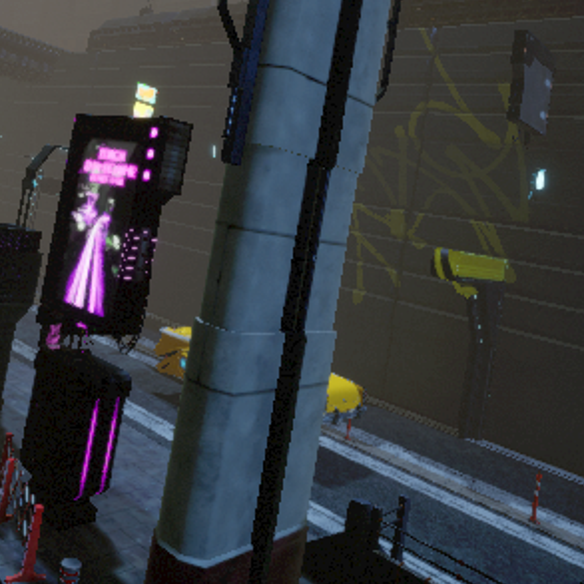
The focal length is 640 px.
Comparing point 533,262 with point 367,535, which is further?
point 533,262

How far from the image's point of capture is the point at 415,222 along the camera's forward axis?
68.5 ft

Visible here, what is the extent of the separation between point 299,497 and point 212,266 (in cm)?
324

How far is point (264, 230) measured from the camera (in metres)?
7.09

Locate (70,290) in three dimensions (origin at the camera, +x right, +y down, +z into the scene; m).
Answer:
(-3.52, -0.03, 9.86)

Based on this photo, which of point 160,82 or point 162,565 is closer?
point 162,565

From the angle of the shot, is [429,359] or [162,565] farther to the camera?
[429,359]

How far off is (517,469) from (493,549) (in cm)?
536

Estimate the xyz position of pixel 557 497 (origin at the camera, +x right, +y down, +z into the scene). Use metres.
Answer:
(5.58, 4.24, 16.63)

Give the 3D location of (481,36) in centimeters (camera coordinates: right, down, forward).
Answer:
(569, -783, 1962)

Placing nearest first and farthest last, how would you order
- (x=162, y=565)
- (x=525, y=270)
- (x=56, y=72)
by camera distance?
(x=162, y=565)
(x=525, y=270)
(x=56, y=72)

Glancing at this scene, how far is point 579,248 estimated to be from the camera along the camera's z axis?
18453 mm

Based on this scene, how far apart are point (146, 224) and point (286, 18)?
377 cm

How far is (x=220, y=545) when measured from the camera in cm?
753

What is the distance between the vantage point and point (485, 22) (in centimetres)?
1997

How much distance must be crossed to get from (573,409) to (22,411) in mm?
13765

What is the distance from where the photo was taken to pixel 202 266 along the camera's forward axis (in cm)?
2585

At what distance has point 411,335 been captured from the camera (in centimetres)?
2125

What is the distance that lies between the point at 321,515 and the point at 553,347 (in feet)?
30.6

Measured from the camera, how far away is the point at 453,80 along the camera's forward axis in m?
20.2

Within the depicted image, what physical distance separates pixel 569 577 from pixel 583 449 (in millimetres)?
6722

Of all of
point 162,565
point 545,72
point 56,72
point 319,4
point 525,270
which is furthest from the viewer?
point 56,72

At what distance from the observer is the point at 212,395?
718cm
